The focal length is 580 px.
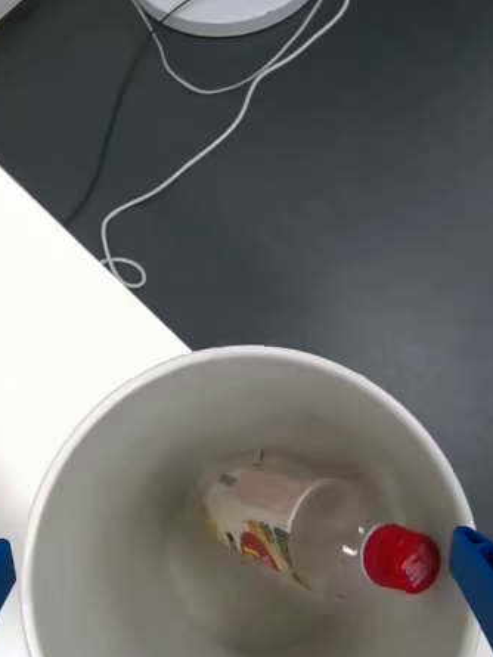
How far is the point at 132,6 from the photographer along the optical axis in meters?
1.724

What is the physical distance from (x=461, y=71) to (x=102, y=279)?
1.327 meters

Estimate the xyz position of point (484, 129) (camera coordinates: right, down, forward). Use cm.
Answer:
(57.8, -48.1, 146.1)

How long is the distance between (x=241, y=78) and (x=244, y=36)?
0.147 meters

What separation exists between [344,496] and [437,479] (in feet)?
0.262

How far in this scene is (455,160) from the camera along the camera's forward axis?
56.48 inches

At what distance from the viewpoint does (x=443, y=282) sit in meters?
1.318

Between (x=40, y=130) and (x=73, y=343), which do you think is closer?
(x=73, y=343)

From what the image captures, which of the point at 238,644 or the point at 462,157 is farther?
the point at 462,157

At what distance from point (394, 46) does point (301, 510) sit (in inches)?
60.86

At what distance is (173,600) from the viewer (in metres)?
0.426

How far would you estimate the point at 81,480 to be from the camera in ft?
0.963

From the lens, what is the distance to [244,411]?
1.176ft

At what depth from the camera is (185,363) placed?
0.284 meters

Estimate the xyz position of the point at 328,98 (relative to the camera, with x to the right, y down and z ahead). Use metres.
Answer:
(0.208, -0.584, 1.538)

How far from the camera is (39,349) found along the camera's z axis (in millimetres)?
549

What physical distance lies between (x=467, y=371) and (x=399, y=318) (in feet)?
0.601

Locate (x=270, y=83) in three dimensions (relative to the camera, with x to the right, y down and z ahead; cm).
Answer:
(6.2, -63.5, 157.2)

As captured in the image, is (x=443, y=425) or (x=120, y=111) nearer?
(x=443, y=425)

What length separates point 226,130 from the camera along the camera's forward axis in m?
1.526

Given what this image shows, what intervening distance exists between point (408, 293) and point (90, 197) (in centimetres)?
81.1

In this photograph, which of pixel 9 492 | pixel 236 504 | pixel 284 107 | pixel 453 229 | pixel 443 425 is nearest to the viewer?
pixel 236 504

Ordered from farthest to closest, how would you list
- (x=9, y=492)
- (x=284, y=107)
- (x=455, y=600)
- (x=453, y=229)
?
(x=284, y=107), (x=453, y=229), (x=9, y=492), (x=455, y=600)
